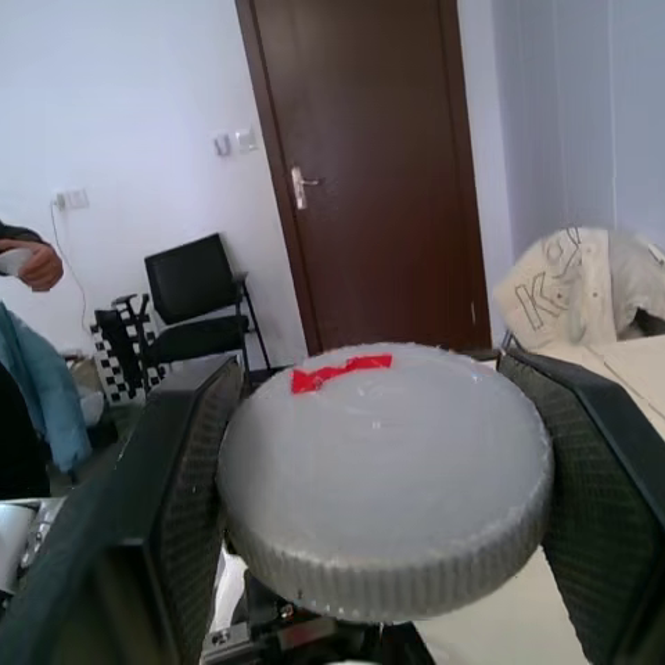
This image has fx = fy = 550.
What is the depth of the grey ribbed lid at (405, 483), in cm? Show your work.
Physical size ≈ 4.6 cm
Opposite edges: (219, 483), (550, 483)
Apparent size = 550 - 219 = 331 px
Distance from the camera = focal length × physical size / apparent size = 550 × 4.6 / 331 = 7.6 cm
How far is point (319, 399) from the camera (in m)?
0.089
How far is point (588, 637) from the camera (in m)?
0.072
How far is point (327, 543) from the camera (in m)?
0.068
